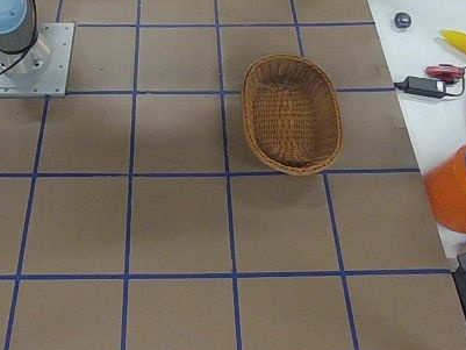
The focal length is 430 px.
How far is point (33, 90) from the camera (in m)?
1.177
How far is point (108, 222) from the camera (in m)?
1.005
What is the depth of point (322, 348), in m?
0.874
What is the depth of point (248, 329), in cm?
89.1
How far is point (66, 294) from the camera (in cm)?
93.1
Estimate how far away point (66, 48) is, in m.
1.247
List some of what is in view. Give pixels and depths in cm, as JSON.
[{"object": "wicker basket", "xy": [293, 125], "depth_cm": 111.1}, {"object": "red small tool", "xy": [445, 72], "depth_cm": 127.3}, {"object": "black power adapter", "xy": [420, 85], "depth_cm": 125.7}, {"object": "dark round puck", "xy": [401, 20], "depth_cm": 138.7}]
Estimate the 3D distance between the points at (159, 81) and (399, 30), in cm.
80.6
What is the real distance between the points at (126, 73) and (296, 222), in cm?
60.1
